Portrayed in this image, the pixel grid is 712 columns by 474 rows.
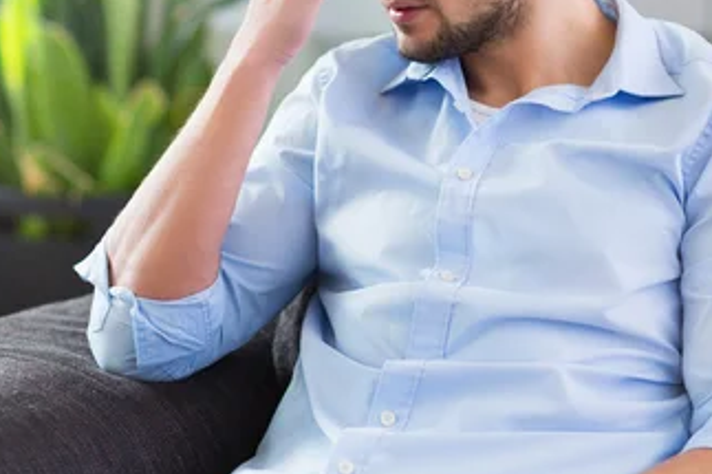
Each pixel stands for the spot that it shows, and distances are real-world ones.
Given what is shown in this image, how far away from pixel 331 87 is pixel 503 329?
40cm

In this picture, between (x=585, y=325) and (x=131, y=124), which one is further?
(x=131, y=124)

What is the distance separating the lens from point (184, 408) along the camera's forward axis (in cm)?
349

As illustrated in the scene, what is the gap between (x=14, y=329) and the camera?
366 cm

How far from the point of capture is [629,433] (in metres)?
3.18

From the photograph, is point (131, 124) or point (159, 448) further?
point (131, 124)

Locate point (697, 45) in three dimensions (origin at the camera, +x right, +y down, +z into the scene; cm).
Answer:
(30, -17, 345)

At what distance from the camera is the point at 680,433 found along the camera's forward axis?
3213 millimetres

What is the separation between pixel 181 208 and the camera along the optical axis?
11.2ft

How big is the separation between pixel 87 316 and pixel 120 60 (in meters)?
3.15

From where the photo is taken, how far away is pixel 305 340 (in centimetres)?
352

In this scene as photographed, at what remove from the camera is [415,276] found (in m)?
3.37

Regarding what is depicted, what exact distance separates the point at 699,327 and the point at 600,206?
17 centimetres

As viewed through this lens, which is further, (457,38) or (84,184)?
(84,184)

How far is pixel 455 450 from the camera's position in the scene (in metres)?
3.20

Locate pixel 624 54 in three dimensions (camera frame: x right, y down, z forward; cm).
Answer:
(23, -16, 338)

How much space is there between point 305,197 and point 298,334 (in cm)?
18

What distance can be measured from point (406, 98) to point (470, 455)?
0.49m

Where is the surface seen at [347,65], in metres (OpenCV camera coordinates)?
(-0.01, -0.16, 3.62)

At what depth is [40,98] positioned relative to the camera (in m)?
6.67

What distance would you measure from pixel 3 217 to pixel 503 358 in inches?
147
